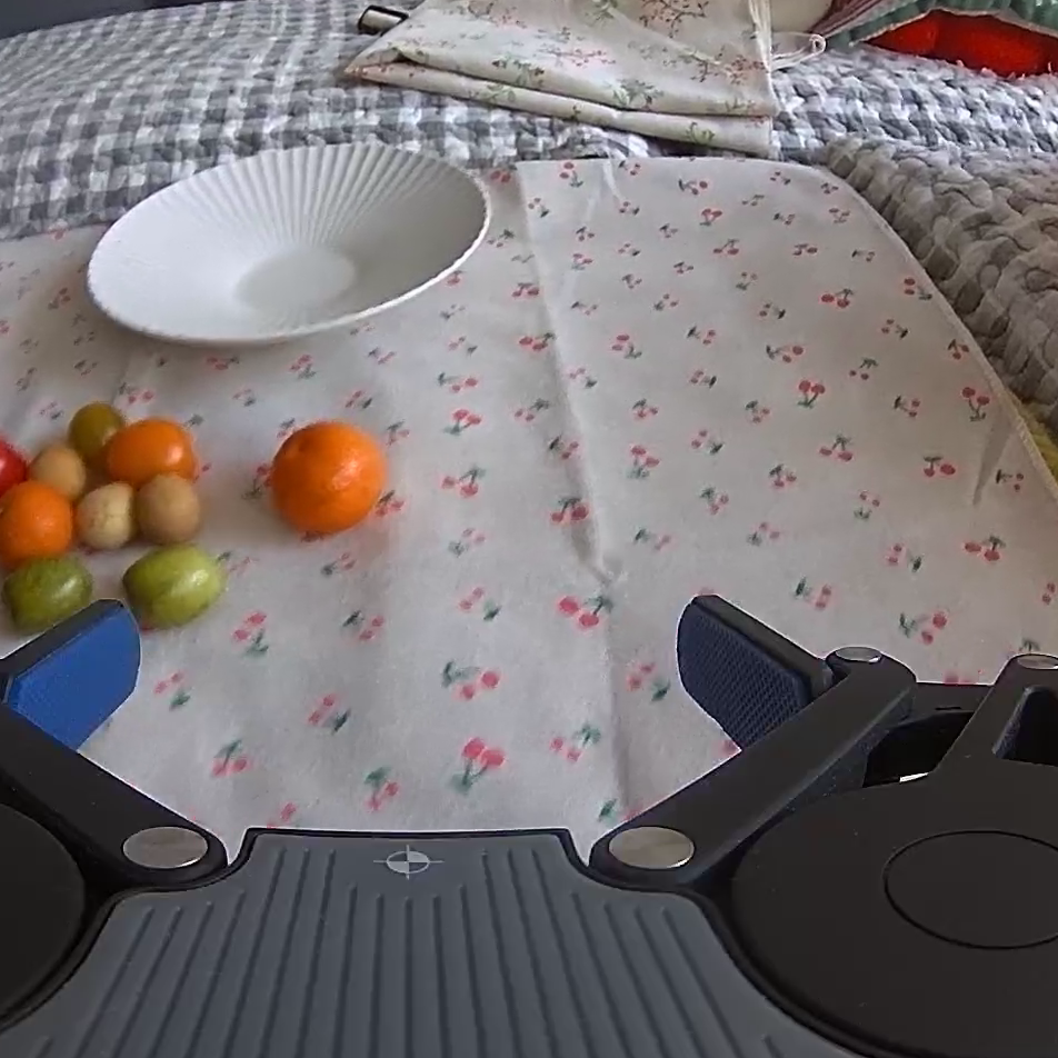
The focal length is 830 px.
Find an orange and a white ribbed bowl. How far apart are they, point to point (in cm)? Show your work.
Orange: at (326, 478), depth ≈ 29.6 cm
White ribbed bowl: at (270, 247), depth ≈ 47.9 cm
Difference in the image plane ≈ 13.1 cm
Depth difference = 47.9 − 29.6 = 18.3 cm
Distance = √(difference in the image plane² + depth difference²) = √(13.1² + 18.3²) = 22.5 cm
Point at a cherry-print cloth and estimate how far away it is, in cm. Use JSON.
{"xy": [684, 377], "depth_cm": 36.0}
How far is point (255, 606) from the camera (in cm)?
28.4
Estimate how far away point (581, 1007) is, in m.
0.041
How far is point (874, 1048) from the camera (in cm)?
3.3
